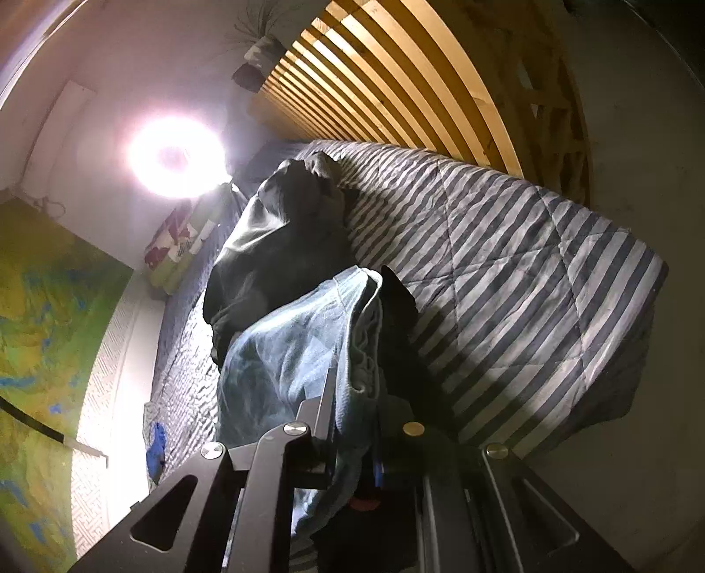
How much more remote from the camera is the surface at column 553, row 268 than the surface at column 334, row 423? (Unit: inches)
4 inches
How much more remote from the camera is the surface at column 162, row 321 than the surface at column 494, row 229? (Unit: inches)
53 inches
How much more remote from the camera is the surface at column 356, row 115 than the surface at column 574, row 371? (Unit: inches)
12 inches
Looking at this photo, what's the depth of the surface at column 566, row 435? (Unit: inches)
5 inches
